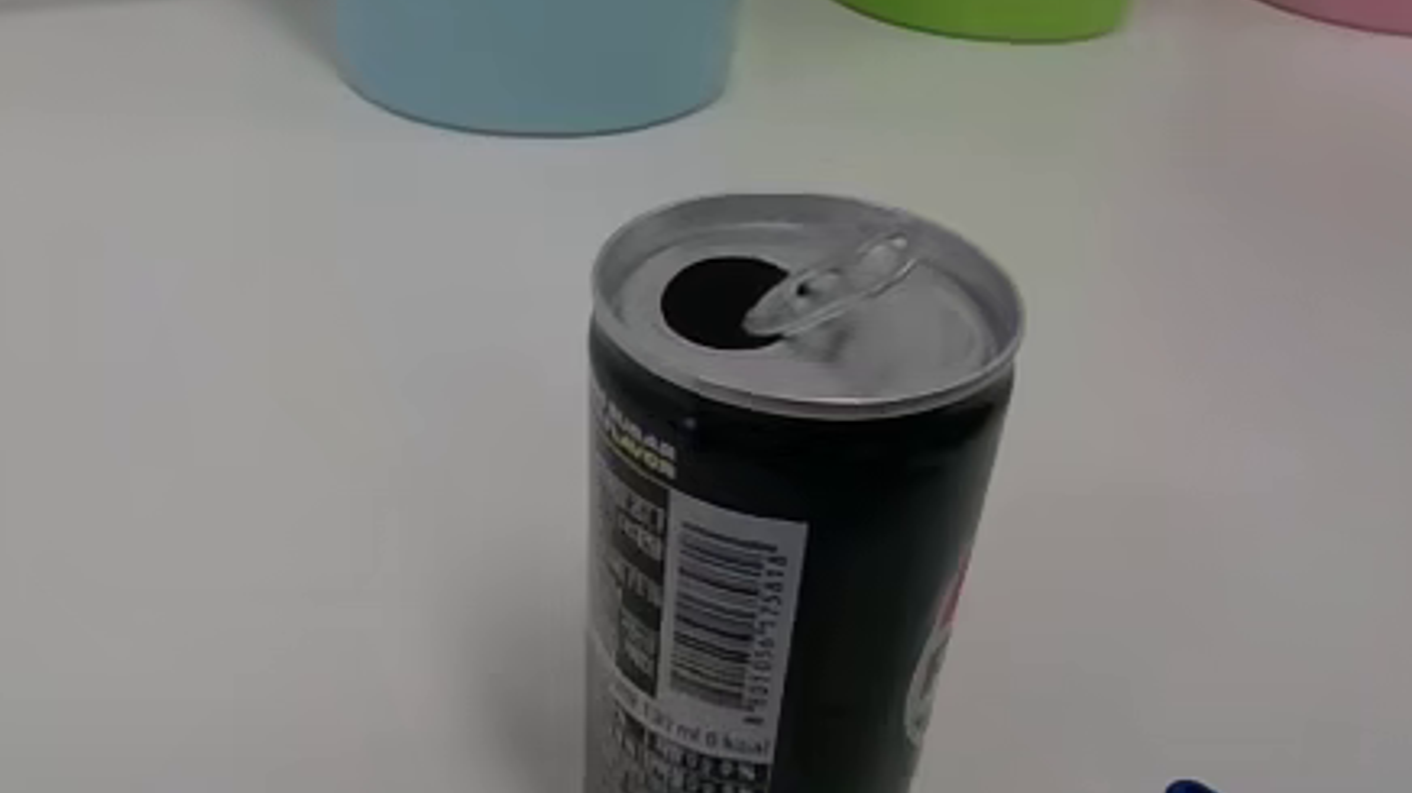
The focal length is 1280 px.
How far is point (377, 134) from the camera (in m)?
0.44
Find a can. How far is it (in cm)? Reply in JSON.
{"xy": [795, 454], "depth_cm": 13.9}
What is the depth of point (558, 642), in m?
0.25
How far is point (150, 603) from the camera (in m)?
0.25
